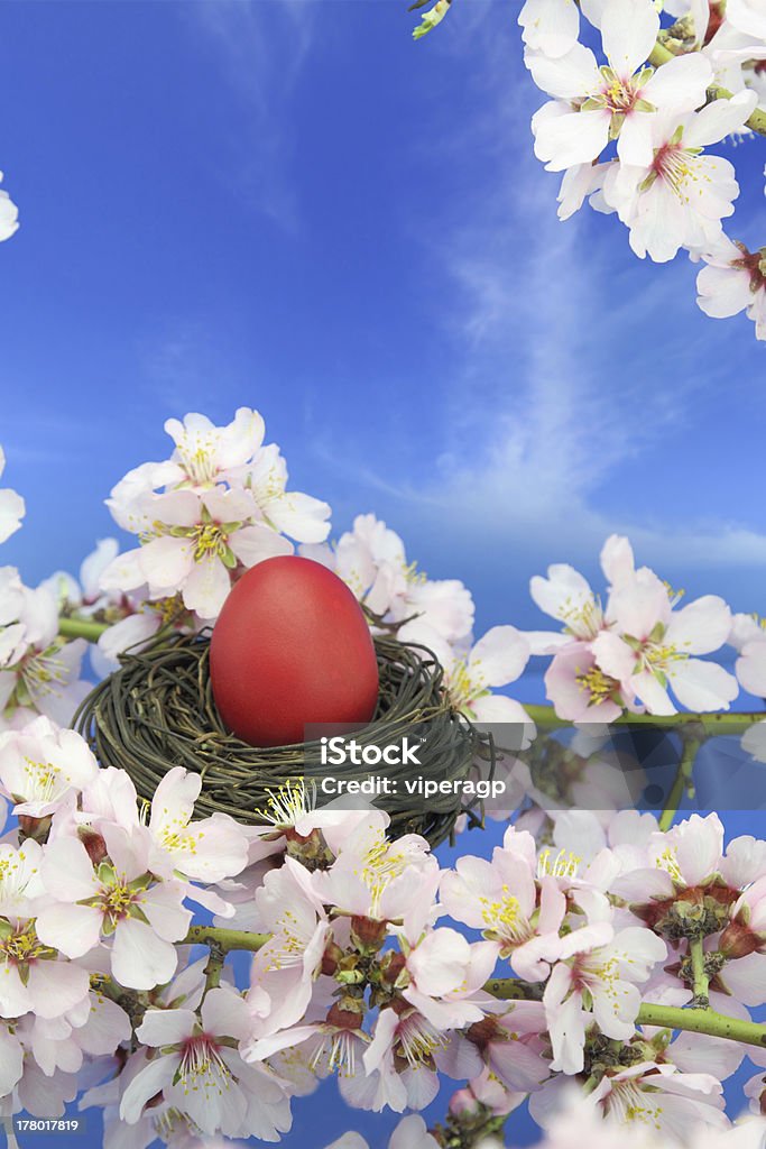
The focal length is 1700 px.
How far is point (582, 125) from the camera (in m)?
0.411
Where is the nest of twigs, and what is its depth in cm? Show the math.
Location: (248, 773)
Edges: (80, 715), (492, 760)
Span in pixels = √((492 - 80)² + (760 - 715)²) = 414 px
Real span ≈ 12.2 cm
Distance = focal length × real span / span in pixels = 1700 × 12.2 / 414 = 50.1 cm
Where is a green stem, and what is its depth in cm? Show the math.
Location: (681, 781)
Edges: (664, 829), (697, 737)
Span in pixels = √((697 - 664)² + (829 - 737)²) = 98 px
Real span ≈ 3.2 cm
Distance = focal length × real span / span in pixels = 1700 × 3.2 / 98 = 55.5 cm
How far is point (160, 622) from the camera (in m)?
0.567
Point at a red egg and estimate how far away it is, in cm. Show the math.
Location: (291, 654)
Edges: (286, 744), (295, 555)
Span in pixels = √((295 - 286)² + (744 - 555)²) = 189 px
Real span ≈ 5.6 cm
Distance = focal length × real span / span in pixels = 1700 × 5.6 / 189 = 50.4 cm
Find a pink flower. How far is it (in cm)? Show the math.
Location: (206, 1071)
Edges: (142, 1021), (285, 1131)
Span in pixels = √((285 - 142)² + (1131 - 1021)²) = 180 px
Real span ≈ 4.3 cm
Distance = focal length × real span / span in pixels = 1700 × 4.3 / 180 = 40.6 cm
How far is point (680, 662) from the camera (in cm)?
53.6
